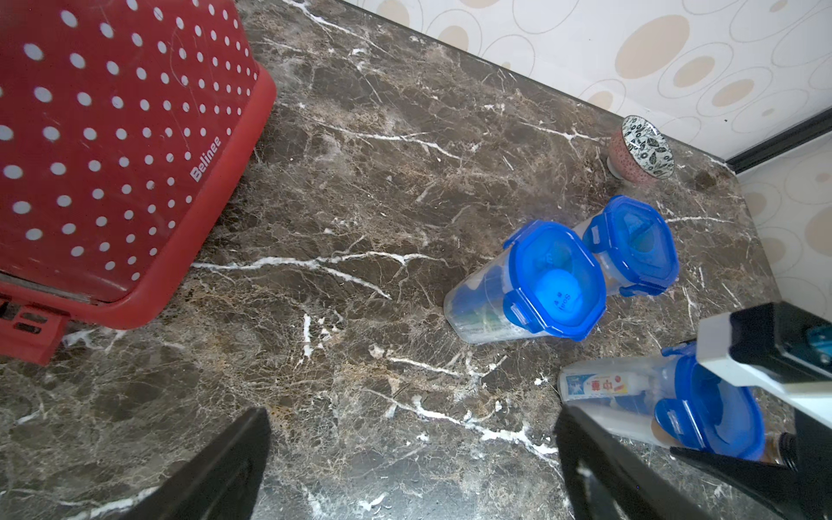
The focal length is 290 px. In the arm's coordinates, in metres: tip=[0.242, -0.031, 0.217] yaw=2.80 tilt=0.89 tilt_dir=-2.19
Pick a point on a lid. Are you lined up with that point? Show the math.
Lid: at (628, 232)
Where the gripper would land if it went straight down: (344, 396)
Offset right in the image ≈ 0.228 m
Offset up in the image ≈ 0.130 m
Image right, in the arm's axes = (cos(yaw), sin(yaw)) = (cos(2.80), sin(2.80)) = (-0.942, 0.335)
Image up, in the arm's axes = (-sin(yaw), cos(yaw)) = (-0.335, -0.942)
Move = offset right * image right + offset up * image up = 0.228 * (-0.942, 0.335) + 0.130 * (-0.335, -0.942) = (-0.258, -0.046) m
Goal = tip + move = (0.242, -0.031) + (-0.258, -0.046) = (-0.016, -0.077) m
Distance to move = sqrt((-0.258)^2 + (-0.046)^2) = 0.262 m
Lined up (within 0.02 m)? 0.262 >= 0.02, so no
